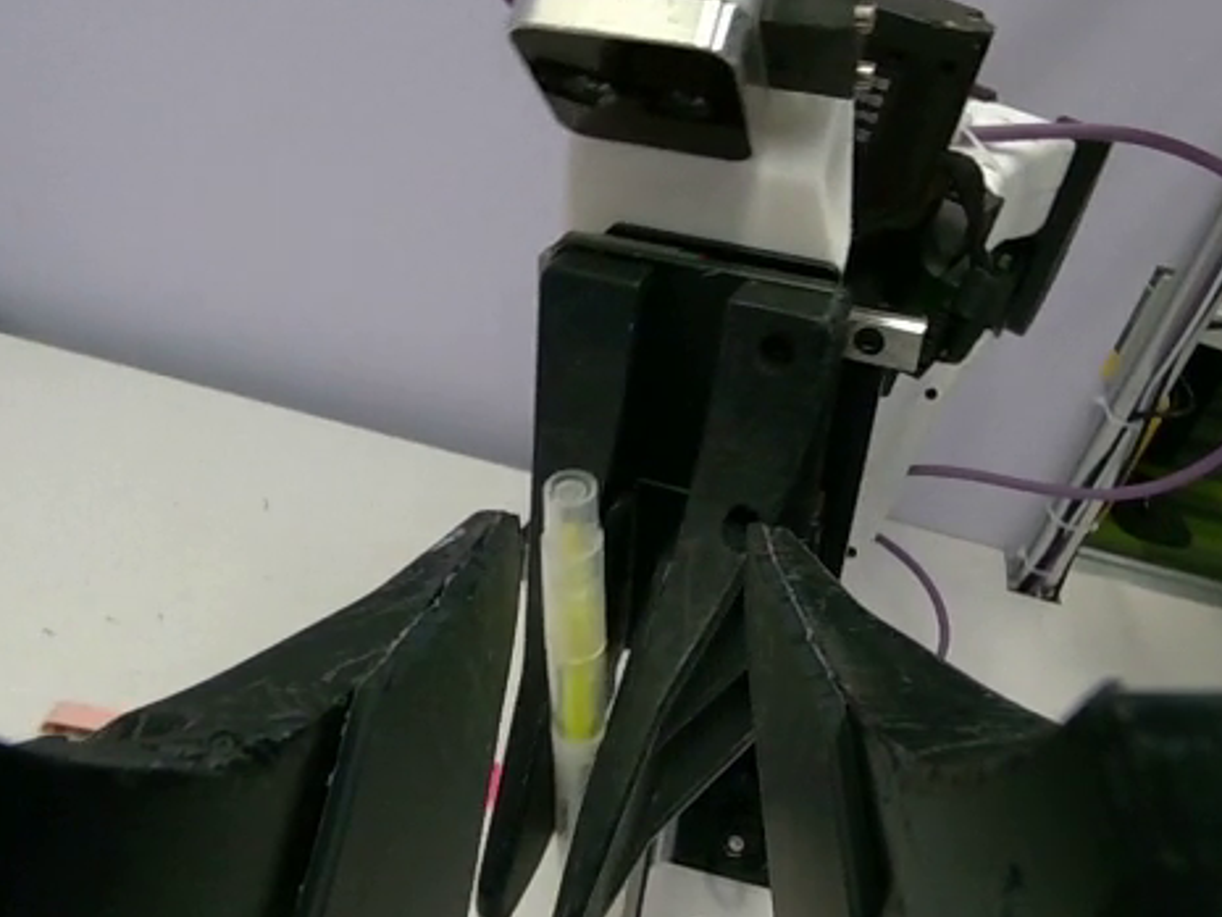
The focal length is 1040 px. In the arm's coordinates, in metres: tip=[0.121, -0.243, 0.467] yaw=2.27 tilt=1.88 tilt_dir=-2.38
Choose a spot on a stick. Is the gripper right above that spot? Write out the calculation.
Stick: at (568, 629)
Where the gripper would land: (592, 681)
Offset right in the image ≈ -0.005 m
Offset up in the image ≈ 0.002 m
Image right, in the arm's axes = (cos(yaw), sin(yaw)) = (cos(2.27), sin(2.27)) = (-0.644, 0.765)
Image up, in the arm's axes = (-sin(yaw), cos(yaw)) = (-0.765, -0.644)
Move = offset right × image right + offset up × image up = -0.005 × (-0.644, 0.765) + 0.002 × (-0.765, -0.644) = (0.002, -0.005) m
Target = tip + move = (0.121, -0.243) + (0.002, -0.005) = (0.123, -0.248) m
Distance to move = √(0.002² + (-0.005)²) = 0.005 m
Lined up (within 0.02 m)? 0.005 < 0.02, so yes
